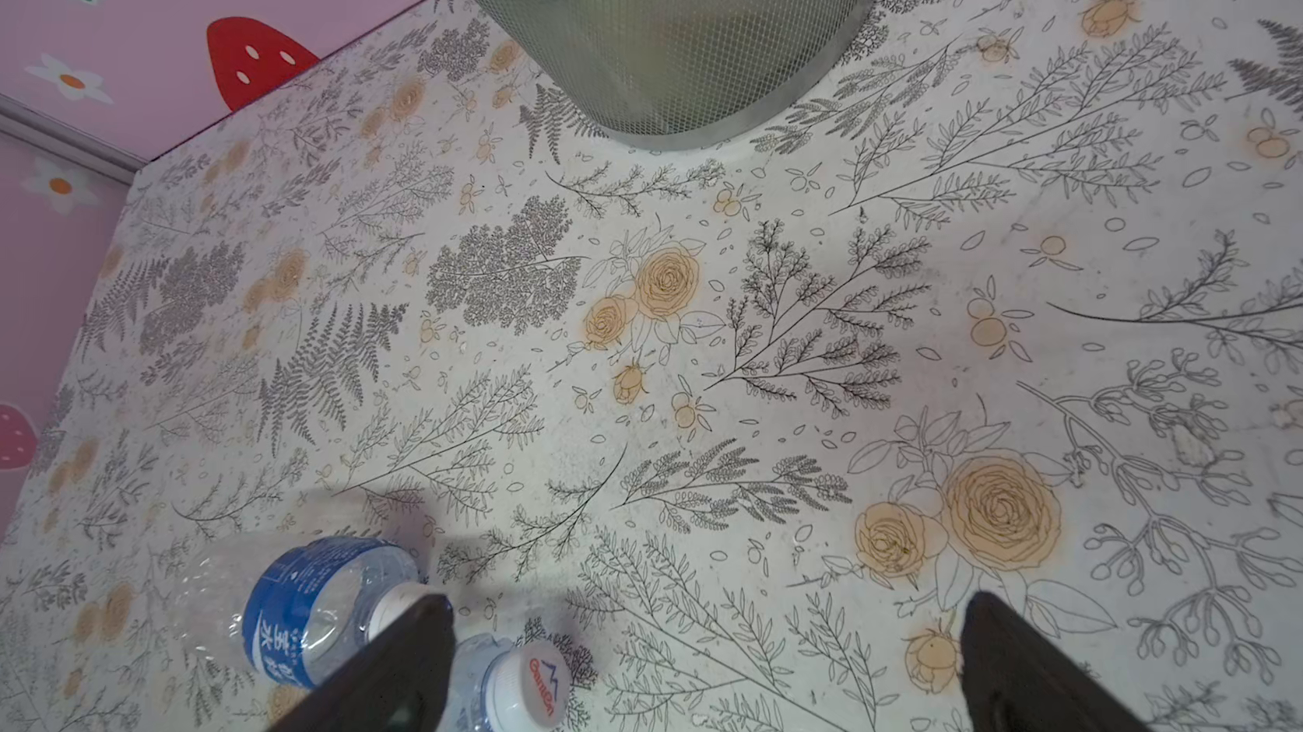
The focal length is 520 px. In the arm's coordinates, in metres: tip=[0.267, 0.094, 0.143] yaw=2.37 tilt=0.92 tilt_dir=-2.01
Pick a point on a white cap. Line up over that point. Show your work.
White cap: pixel (526, 688)
Where the gripper would land: (840, 595)
Error right in the image ≈ -0.119 m
Error up in the image ≈ -0.033 m
Image right, in the arm's axes = (cos(yaw), sin(yaw)) = (cos(2.37), sin(2.37)) = (-0.717, 0.697)
Image up, in the arm's axes = (-sin(yaw), cos(yaw)) = (-0.697, -0.717)
Move = error right × image right + error up × image up = -0.119 × (-0.717, 0.697) + (-0.033) × (-0.697, -0.717) = (0.108, -0.059) m
Goal = tip + move = (0.267, 0.094) + (0.108, -0.059) = (0.375, 0.035) m
Length of the move = √(0.108² + (-0.059)²) = 0.123 m
Already lined up (within 0.02 m)? 0.123 ≥ 0.02, so no
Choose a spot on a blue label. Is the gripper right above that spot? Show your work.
Blue label: pixel (277, 610)
Where the gripper would land: (840, 595)
Error right in the image ≈ -0.246 m
Error up in the image ≈ -0.011 m
Image right, in the arm's axes = (cos(yaw), sin(yaw)) = (cos(2.37), sin(2.37)) = (-0.717, 0.697)
Image up, in the arm's axes = (-sin(yaw), cos(yaw)) = (-0.697, -0.717)
Move = error right × image right + error up × image up = -0.246 × (-0.717, 0.697) + (-0.011) × (-0.697, -0.717) = (0.184, -0.164) m
Goal = tip + move = (0.267, 0.094) + (0.184, -0.164) = (0.451, -0.070) m
Length of the move = √(0.184² + (-0.164)²) = 0.246 m
Lined up (within 0.02 m)? 0.246 ≥ 0.02, so no
